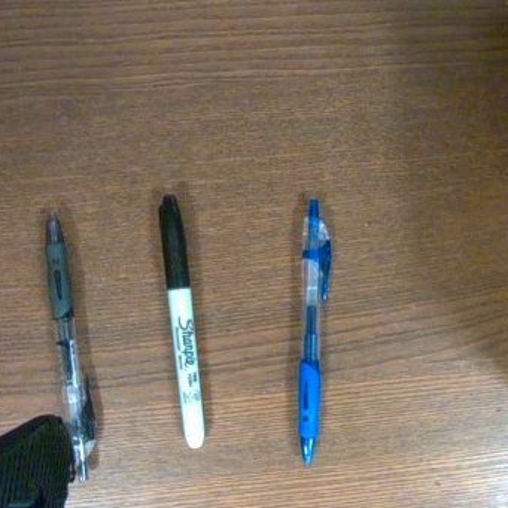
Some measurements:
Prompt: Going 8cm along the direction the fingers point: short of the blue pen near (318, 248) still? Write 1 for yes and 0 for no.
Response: 1

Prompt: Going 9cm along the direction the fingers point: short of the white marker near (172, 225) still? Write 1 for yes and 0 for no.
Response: 1

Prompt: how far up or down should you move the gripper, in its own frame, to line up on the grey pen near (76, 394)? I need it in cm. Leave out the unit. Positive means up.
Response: -10.2

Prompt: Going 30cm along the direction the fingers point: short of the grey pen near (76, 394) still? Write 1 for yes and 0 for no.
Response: 0

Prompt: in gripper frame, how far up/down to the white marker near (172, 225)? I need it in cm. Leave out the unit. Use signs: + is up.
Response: -2.1

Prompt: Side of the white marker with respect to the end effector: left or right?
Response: left

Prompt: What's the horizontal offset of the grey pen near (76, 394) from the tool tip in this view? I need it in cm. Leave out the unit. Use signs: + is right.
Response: -12.7

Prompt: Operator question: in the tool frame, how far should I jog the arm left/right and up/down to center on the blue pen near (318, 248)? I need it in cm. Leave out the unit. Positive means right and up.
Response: (0.3, -3.4)

